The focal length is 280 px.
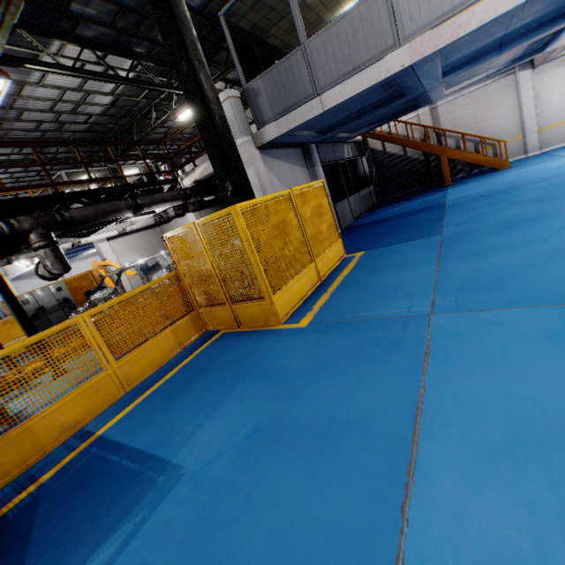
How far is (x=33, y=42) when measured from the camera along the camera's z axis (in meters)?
8.30

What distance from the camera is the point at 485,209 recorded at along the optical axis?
25.3ft

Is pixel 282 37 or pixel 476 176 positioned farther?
pixel 476 176

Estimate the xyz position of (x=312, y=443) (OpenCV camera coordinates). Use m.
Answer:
(0.27, 1.42, 2.49)

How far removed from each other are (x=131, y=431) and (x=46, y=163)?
739 centimetres

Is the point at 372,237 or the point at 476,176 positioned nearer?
the point at 372,237

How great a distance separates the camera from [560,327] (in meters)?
2.77

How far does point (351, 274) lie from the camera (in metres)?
6.45

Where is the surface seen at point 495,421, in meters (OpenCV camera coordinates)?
(1.59, 1.04, 2.11)

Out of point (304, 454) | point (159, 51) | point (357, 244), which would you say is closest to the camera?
point (304, 454)

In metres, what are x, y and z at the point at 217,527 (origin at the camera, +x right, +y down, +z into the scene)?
(-0.48, 1.81, 2.09)

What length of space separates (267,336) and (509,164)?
16.0m

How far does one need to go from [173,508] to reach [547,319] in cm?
400

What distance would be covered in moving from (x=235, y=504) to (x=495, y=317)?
3.29m

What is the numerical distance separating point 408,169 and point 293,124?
39.9 feet

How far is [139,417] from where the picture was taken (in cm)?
389

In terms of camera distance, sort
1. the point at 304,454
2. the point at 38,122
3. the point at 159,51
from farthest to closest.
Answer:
the point at 38,122, the point at 159,51, the point at 304,454

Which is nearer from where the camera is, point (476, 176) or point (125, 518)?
point (125, 518)

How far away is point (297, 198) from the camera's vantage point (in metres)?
6.40

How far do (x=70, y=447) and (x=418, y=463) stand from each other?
4.31 m

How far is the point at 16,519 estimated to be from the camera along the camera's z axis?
2.87m

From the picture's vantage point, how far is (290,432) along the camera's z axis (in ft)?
8.86

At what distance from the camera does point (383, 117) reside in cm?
1262
